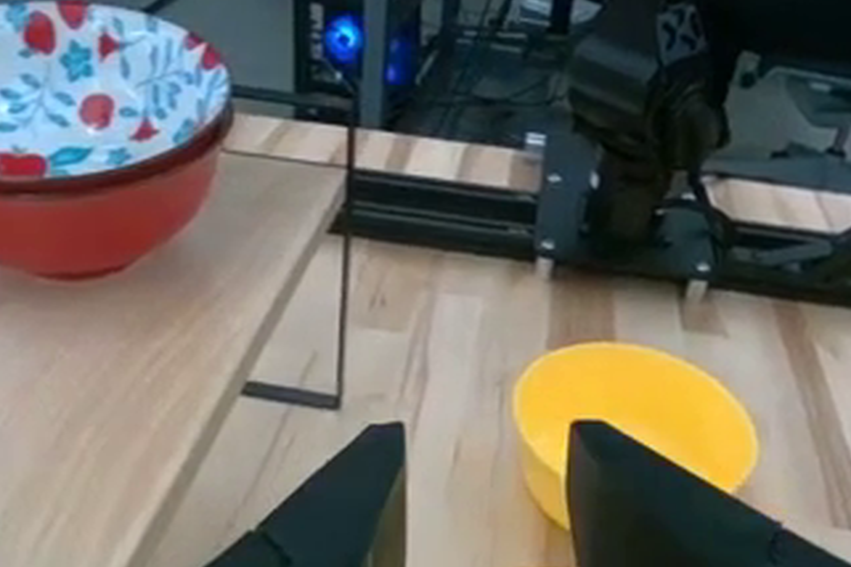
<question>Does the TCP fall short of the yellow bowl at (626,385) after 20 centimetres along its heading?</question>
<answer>Yes</answer>
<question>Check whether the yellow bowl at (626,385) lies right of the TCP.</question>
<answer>Yes</answer>
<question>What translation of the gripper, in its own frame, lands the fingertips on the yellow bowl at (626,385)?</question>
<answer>Right 10.4 centimetres, down 14.3 centimetres and forward 33.6 centimetres</answer>
